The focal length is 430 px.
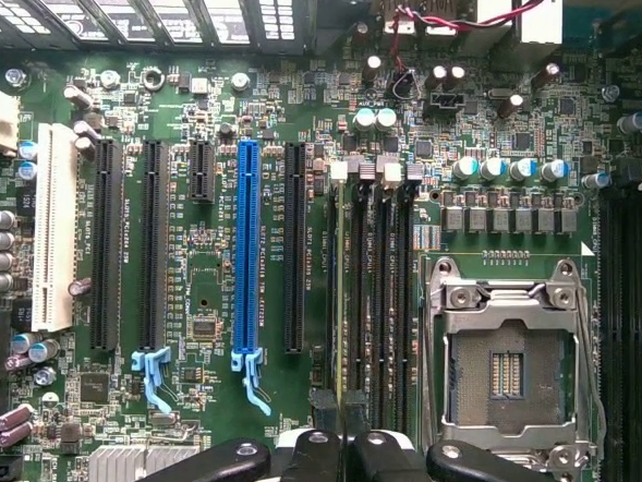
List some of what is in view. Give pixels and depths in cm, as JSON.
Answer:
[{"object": "bare motherboard", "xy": [221, 82], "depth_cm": 19.5}]

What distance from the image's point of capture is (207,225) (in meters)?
0.193

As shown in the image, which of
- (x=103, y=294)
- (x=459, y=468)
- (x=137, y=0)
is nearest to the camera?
(x=459, y=468)

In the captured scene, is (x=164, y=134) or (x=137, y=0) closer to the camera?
(x=137, y=0)

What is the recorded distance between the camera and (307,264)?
0.635 feet

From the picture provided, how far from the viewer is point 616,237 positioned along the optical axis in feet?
0.648

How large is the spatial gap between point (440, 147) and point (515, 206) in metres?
0.044

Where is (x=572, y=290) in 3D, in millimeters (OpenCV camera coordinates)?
(113, 22, 193)

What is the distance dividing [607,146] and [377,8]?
125 millimetres

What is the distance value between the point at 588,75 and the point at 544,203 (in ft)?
0.212

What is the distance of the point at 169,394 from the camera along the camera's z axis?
7.46 inches

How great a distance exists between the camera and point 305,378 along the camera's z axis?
192 mm

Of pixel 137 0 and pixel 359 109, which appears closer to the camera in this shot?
pixel 137 0

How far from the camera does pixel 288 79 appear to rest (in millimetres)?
196

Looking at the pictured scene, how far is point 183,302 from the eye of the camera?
0.191 m

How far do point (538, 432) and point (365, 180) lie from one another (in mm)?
136

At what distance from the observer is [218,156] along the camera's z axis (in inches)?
7.63

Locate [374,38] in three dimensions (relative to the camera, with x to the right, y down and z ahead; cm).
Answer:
(2.4, -9.2, 19.3)
